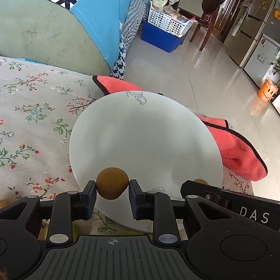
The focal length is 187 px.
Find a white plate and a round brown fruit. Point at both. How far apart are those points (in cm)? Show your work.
White plate: pixel (145, 142), depth ≈ 24.6 cm
Round brown fruit: pixel (112, 183), depth ≈ 13.9 cm
Offset across the image ≈ 5.3 cm
Depth offset = 24.6 − 13.9 = 10.7 cm
Total distance = √(offset across the image² + depth offset²) = √(5.3² + 10.7²) = 11.9 cm
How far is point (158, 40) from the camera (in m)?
1.496
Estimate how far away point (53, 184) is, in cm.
18.5
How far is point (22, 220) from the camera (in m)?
0.070
